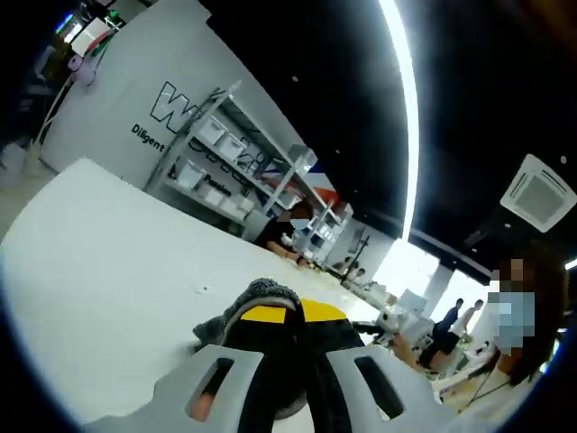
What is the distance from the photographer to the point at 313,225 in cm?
399.7

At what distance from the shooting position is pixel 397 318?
0.416 metres

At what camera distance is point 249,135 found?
8.808 ft

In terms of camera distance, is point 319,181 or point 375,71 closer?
point 375,71

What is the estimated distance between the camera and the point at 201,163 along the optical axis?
7.825 feet

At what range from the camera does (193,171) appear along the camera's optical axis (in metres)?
1.927

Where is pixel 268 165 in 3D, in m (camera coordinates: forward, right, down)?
(3.251, -0.421, -0.897)

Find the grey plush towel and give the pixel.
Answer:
(252, 299)

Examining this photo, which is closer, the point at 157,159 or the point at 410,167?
the point at 157,159

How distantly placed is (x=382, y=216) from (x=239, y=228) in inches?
154.89

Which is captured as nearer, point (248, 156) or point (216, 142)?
point (216, 142)

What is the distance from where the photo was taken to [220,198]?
2290 mm

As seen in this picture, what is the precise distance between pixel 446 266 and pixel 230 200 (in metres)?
6.177

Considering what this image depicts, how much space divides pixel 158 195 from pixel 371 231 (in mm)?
6085

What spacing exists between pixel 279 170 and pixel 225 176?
3.501 feet

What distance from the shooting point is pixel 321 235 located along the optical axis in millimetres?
4313

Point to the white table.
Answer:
[99,244]

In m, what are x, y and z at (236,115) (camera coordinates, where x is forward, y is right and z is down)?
(2.114, -0.706, -1.291)

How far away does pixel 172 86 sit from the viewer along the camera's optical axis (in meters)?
1.569
